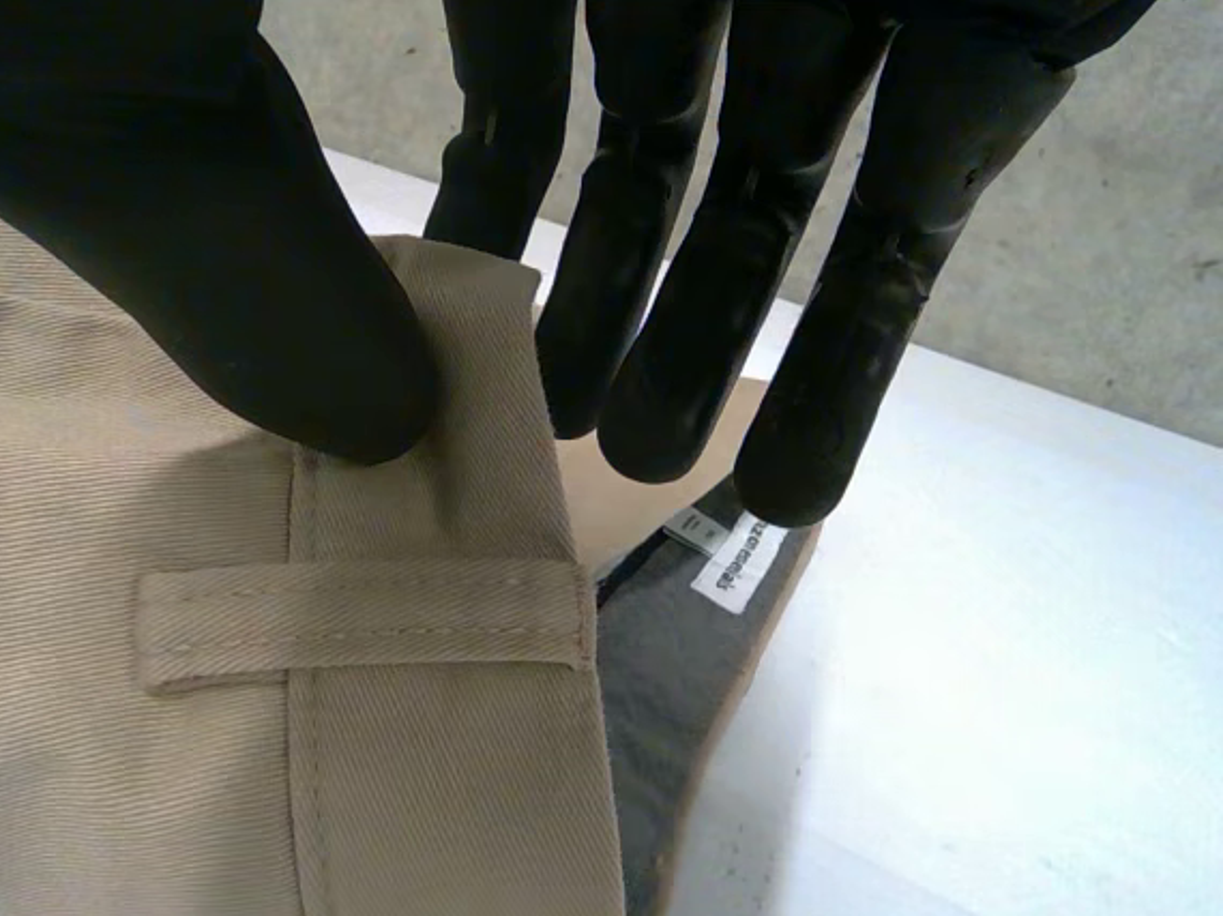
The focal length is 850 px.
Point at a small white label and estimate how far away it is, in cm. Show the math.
Position in the image: (691, 528)
Opposite edges: (674, 517), (720, 545)
Size in pixels = sqrt((720 - 674)^2 + (545 - 517)^2) = 54 px
Actual size ≈ 1.8 cm
Distance = focal length * actual size / size in pixels = 850 * 1.8 / 54 = 28.3 cm
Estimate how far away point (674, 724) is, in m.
0.208
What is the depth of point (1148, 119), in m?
0.537
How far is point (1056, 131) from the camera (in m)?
0.558
